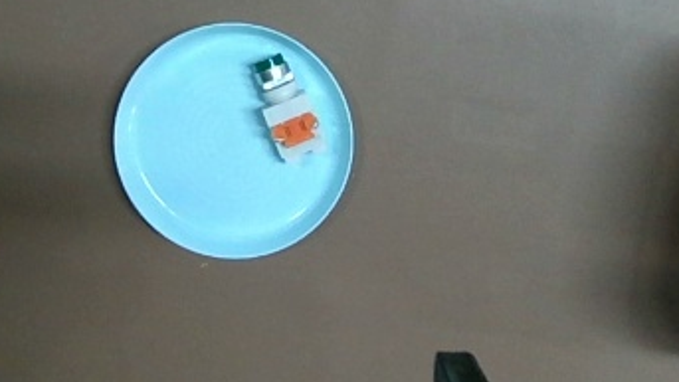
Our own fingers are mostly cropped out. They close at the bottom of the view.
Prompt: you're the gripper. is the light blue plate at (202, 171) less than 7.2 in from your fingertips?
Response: No.

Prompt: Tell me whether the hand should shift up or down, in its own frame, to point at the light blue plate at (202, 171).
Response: Down.

